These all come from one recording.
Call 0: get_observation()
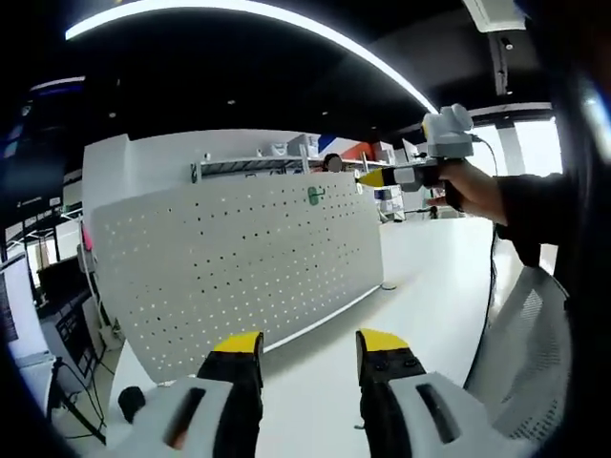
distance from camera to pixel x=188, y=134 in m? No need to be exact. 2.29 metres
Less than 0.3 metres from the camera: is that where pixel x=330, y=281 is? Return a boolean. false
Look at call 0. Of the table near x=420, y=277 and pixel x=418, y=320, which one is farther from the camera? the table near x=420, y=277
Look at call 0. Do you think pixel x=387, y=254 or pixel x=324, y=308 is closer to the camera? pixel x=324, y=308
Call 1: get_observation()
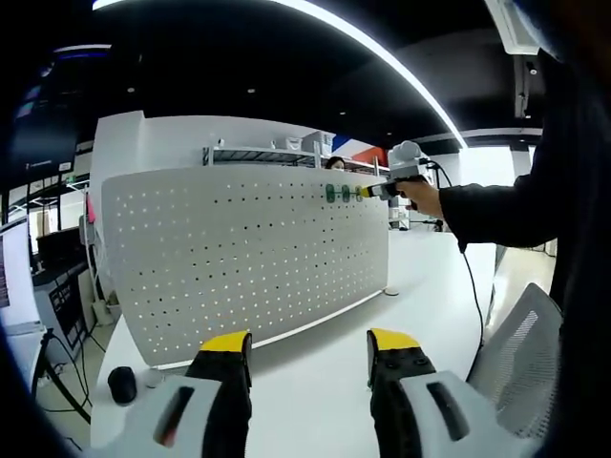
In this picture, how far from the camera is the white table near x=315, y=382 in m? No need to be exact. 0.28 metres
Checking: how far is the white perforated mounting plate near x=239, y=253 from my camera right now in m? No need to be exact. 0.35 metres
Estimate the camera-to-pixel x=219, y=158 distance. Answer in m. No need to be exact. 2.34 metres
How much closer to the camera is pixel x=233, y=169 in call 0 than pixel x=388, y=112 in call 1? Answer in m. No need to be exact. 0.41 metres
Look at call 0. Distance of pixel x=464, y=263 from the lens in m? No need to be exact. 0.59 metres
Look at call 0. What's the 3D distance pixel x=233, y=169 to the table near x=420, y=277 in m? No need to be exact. 2.66 metres
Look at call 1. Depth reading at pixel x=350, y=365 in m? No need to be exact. 0.31 metres
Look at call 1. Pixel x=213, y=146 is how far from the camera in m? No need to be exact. 1.91 metres
